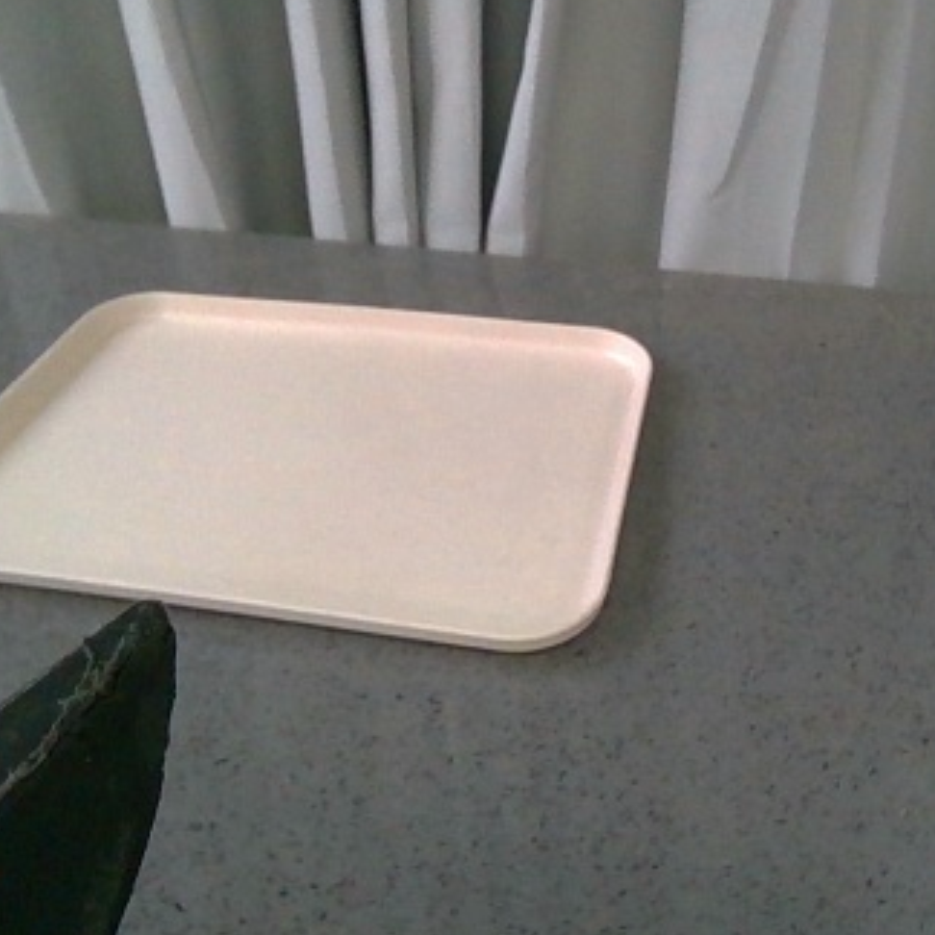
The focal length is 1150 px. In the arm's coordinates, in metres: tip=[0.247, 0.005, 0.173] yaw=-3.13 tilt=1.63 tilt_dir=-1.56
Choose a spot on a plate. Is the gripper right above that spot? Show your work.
Plate: at (295, 457)
Going straight down, the gripper lands: below the image
Offset right in the image ≈ -0.135 m
Offset up in the image ≈ 0.378 m
Image right, in the arm's axes = (cos(yaw), sin(yaw)) = (cos(-3.13), sin(-3.13)) = (-1.000, -0.012)
Image up, in the arm's axes = (-sin(yaw), cos(yaw)) = (0.012, -1.000)
Move = offset right · image right + offset up · image up = -0.135 · (-1.000, -0.012) + 0.378 · (0.012, -1.000) = (0.140, -0.376) m
New position = tip + move = (0.247, 0.005) + (0.140, -0.376) = (0.387, -0.371) m
Distance to move = √(0.140² + (-0.376)²) = 0.401 m
Lined up (within 0.02 m)? 0.401 ≥ 0.02, so no
